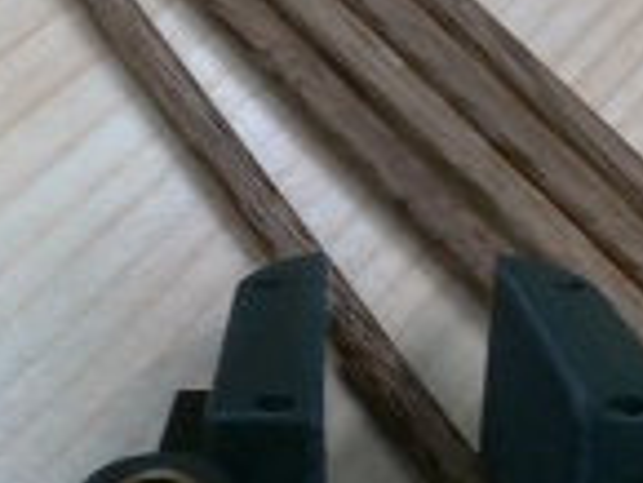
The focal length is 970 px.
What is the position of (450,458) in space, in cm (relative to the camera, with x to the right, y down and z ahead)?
(1.5, 2.5, 10.7)

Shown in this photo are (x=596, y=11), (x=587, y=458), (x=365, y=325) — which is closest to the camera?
(x=587, y=458)

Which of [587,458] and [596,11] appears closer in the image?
[587,458]

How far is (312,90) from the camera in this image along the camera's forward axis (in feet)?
0.413

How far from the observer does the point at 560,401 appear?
0.075 metres

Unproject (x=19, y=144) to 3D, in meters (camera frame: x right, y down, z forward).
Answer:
(-0.039, -0.013, 0.127)

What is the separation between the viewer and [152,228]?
122mm

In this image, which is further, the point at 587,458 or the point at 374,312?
the point at 374,312

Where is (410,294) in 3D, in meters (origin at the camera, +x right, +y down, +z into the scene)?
(0.011, 0.007, 0.118)

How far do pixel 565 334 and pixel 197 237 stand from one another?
0.181 ft

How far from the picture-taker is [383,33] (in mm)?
130

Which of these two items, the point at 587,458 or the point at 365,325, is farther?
the point at 365,325

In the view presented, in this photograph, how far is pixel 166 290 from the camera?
4.65 inches

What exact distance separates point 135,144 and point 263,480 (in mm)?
66

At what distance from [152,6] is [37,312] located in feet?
0.153

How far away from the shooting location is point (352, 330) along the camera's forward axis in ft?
0.367

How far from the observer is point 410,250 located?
0.121m

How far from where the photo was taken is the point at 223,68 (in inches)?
5.20

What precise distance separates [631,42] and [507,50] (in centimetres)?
2.0

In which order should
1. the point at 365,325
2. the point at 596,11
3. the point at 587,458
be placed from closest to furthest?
the point at 587,458
the point at 365,325
the point at 596,11

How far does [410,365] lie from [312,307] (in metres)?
0.026

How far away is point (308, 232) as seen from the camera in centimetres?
12.1
